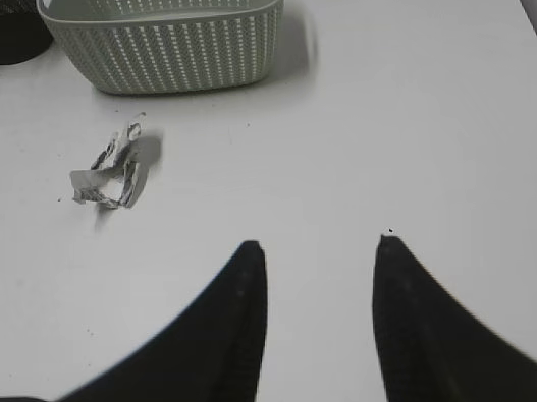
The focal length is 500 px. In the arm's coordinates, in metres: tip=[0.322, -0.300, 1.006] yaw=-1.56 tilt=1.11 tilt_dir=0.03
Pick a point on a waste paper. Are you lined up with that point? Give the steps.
Waste paper: at (110, 168)
Spot straight below the gripper: below the image
Gap right in the image ~ -0.172 m
Gap up in the image ~ 0.203 m
Image right, in the arm's axes = (cos(yaw), sin(yaw)) = (cos(-1.56), sin(-1.56)) = (0.011, -1.000)
Image up, in the arm's axes = (-sin(yaw), cos(yaw)) = (1.000, 0.011)
Move = gap right * image right + gap up * image up = -0.172 * (0.011, -1.000) + 0.203 * (1.000, 0.011) = (0.201, 0.174) m
Goal = tip + move = (0.322, -0.300) + (0.201, 0.174) = (0.523, -0.126) m
Distance to move = sqrt(0.201**2 + 0.174**2) = 0.266 m
Lined up (within 0.02 m)? 0.266 >= 0.02, so no
